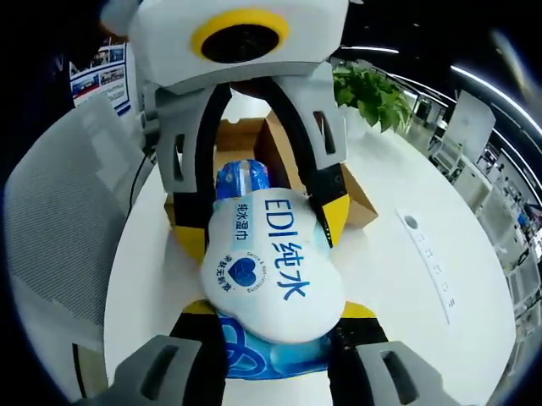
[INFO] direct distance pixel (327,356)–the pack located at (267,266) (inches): 2
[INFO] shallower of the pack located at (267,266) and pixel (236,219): pack located at (267,266)
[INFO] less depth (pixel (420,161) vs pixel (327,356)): pixel (327,356)
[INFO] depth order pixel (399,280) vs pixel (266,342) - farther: pixel (399,280)
